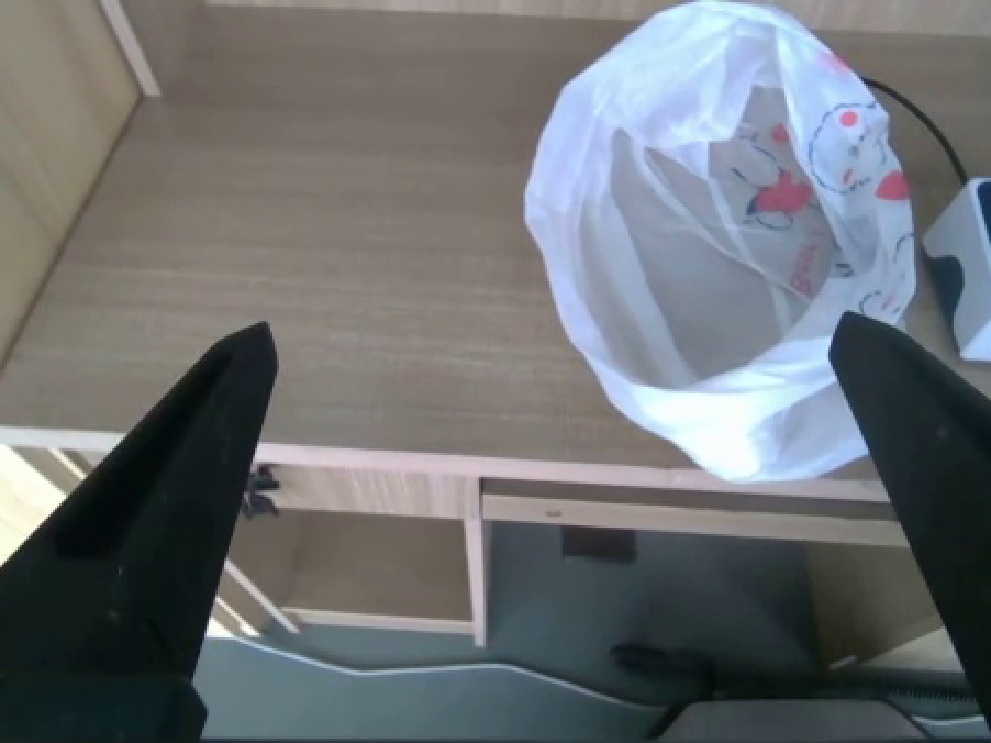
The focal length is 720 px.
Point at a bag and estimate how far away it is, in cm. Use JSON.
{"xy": [719, 216], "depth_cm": 54.7}
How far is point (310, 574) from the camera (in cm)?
99.2
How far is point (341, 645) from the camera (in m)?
1.066
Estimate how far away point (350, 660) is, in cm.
105.5
